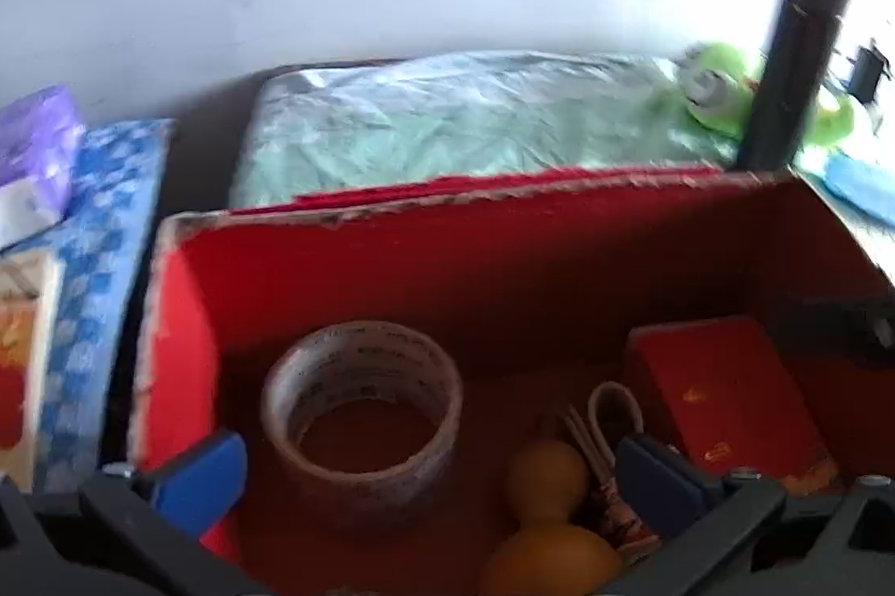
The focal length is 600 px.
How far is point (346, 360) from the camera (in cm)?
28.2
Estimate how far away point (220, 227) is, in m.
0.213
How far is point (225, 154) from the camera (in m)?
0.658
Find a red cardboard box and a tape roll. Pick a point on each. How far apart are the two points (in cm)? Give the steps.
Red cardboard box: at (531, 278), depth ≈ 27.0 cm
Tape roll: at (353, 361), depth ≈ 28.4 cm
Gap in the image plane ≈ 9.2 cm
Depth gap = 28.4 − 27.0 = 1.4 cm
Distance = √(gap in the image plane² + depth gap²) = √(9.2² + 1.4²) = 9.3 cm
